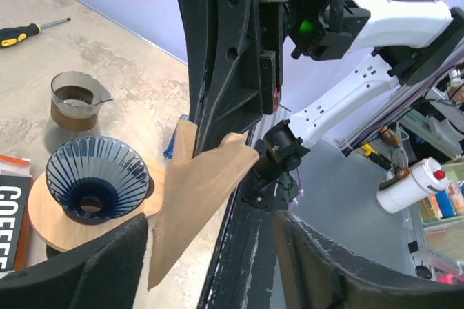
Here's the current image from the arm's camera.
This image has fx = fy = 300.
How much more must the gripper move forward for its fingers to be level with the filter at pixel column 98, row 175? Use cm. Roughly is fine.
About 13 cm
The filter at pixel column 98, row 175 is to the right of the end effector, true? Write 1 for yes and 0 for no.
0
